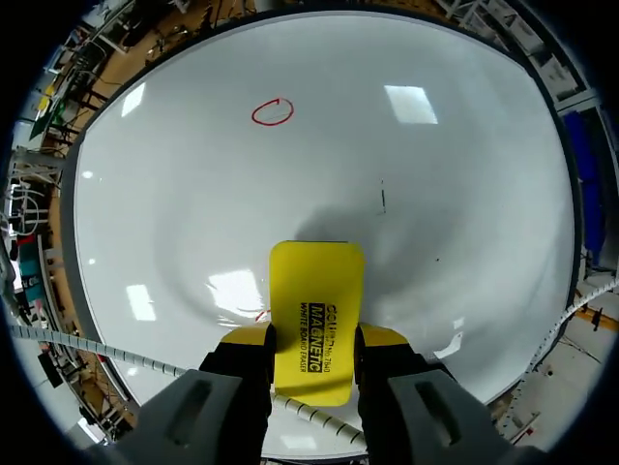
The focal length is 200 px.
Operator: Checking: how far is the yellow eraser at (315, 314) from my camera right now? Reply in plain English.
Robot: It's roughly 94 millimeters from the lens.
Operator: Give me the depth of pixel (232, 85). Reply in plain English.
Robot: That's 138 millimeters.
Operator: From the camera, how far is pixel (410, 90)? Reply in plain English.
Robot: 134 millimeters or so.
Operator: What's the range from the camera to pixel (146, 237)? Reply in plain English.
Robot: That's 150 millimeters.
Operator: Looking at this photo, what's the depth of pixel (458, 163)? Reply in plain English.
Robot: That's 137 millimeters.
Operator: Give the depth of pixel (451, 209) relative to the camera. Reply in plain English.
Robot: I'd estimate 140 millimeters.
Operator: I'd like the distance from the camera to pixel (143, 264). Reply in plain English.
Robot: I'd estimate 152 millimeters.
Operator: From the camera, how far is pixel (162, 249)? Reply in plain English.
Robot: It's roughly 150 millimeters from the lens.
